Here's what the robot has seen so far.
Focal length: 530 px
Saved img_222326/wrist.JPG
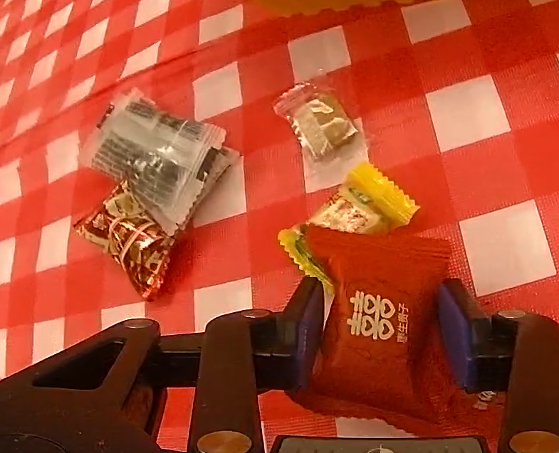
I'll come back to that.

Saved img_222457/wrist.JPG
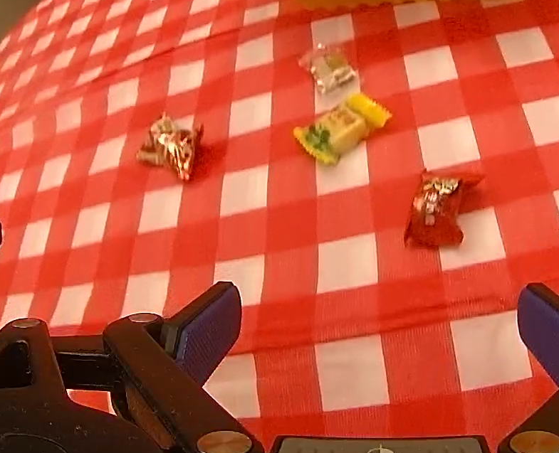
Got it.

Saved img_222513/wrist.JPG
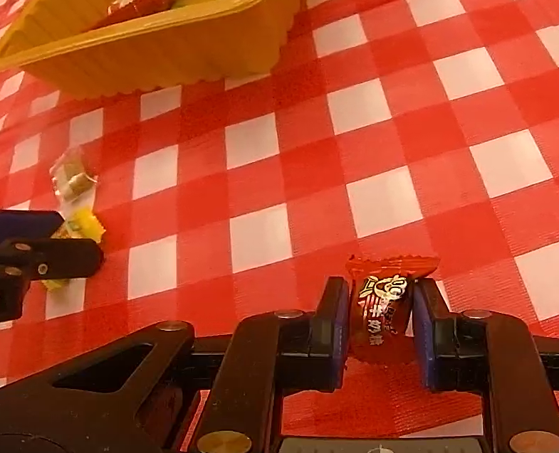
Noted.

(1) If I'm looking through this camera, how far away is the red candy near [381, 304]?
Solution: 137 mm
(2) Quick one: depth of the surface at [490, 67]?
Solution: 231 mm
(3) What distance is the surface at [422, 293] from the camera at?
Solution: 123 mm
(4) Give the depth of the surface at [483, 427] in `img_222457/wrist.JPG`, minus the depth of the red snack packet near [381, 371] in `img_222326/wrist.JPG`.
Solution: 62 mm
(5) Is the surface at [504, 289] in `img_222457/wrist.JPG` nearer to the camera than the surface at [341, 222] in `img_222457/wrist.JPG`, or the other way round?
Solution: the surface at [504, 289] in `img_222457/wrist.JPG`
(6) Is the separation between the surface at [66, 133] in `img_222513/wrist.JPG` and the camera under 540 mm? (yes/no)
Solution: yes
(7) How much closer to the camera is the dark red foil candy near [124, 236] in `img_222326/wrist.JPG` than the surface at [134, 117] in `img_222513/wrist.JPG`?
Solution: 80 mm
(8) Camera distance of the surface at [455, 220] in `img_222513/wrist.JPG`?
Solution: 200 mm
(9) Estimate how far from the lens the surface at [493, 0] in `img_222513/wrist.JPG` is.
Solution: 252 mm
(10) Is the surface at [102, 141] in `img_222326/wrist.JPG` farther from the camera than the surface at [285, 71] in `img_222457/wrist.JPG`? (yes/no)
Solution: no
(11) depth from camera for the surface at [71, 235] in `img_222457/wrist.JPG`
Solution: 332 mm
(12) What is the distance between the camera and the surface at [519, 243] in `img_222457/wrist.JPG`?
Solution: 208 mm
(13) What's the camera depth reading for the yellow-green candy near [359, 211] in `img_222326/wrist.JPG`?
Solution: 185 mm
